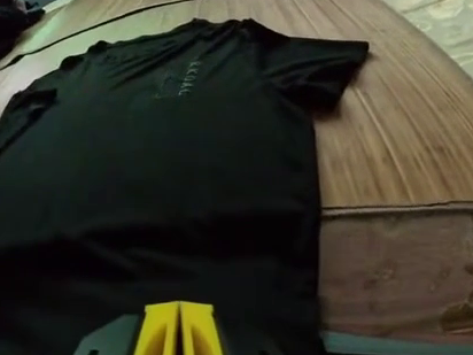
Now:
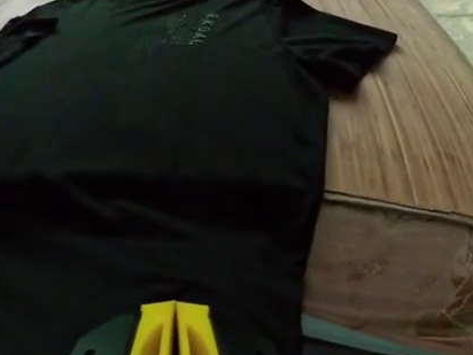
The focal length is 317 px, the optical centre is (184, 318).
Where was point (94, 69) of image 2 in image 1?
[97, 133]
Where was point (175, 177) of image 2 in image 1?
[182, 221]
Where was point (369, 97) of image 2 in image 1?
[351, 110]
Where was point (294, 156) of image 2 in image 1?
[289, 182]
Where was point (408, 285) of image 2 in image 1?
[423, 283]
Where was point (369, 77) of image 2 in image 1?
[348, 91]
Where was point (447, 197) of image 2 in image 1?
[442, 188]
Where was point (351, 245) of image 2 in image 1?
[359, 254]
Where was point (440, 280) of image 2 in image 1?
[454, 271]
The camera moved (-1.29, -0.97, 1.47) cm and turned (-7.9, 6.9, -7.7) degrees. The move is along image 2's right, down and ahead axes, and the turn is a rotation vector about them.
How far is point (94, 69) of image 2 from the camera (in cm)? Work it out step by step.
In image 1: (97, 133)
Lens distortion: too large to triangulate
Depth by eye ≈ 33.2 cm
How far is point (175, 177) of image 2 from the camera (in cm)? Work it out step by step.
In image 1: (182, 221)
Lens distortion: too large to triangulate
Depth by eye ≈ 26.2 cm
